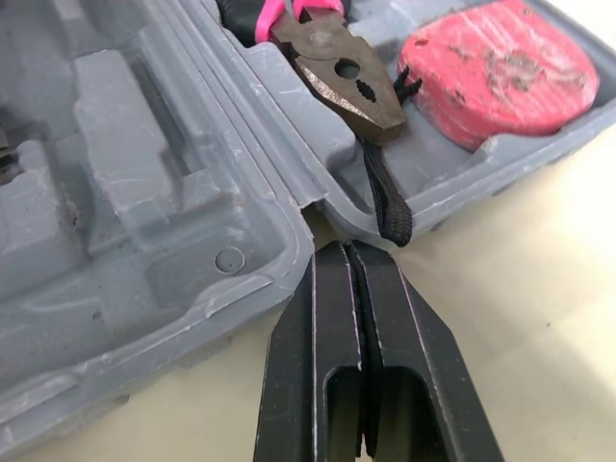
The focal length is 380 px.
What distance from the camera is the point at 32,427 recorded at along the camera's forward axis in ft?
0.23

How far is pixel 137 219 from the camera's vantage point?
10.0cm

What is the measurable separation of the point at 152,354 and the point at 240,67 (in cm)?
8.9

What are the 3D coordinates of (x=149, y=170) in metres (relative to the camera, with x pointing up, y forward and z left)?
(0.017, 0.105, 0.044)

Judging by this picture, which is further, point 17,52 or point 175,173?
point 17,52

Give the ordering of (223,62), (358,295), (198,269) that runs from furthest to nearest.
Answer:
1. (223,62)
2. (198,269)
3. (358,295)

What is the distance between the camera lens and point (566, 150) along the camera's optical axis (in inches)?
4.45

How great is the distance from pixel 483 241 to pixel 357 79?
0.07 m

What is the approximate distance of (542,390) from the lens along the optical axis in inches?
3.70

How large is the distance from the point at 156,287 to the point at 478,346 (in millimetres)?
86

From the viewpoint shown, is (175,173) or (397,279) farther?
(175,173)

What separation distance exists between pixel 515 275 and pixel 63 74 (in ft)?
0.53

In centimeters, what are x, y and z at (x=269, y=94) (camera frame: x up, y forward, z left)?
(4.3, 11.7, 1.2)

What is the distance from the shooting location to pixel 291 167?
0.347 ft

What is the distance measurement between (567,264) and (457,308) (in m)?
0.04

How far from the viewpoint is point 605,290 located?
10.6cm

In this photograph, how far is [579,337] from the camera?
0.10 m

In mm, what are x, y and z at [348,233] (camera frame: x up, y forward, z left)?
(-1, 99, -11)

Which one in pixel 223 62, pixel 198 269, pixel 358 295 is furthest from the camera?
pixel 223 62

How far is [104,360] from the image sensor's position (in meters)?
0.08

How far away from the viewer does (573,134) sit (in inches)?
4.47

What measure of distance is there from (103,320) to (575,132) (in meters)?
0.14

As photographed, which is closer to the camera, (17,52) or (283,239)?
(283,239)
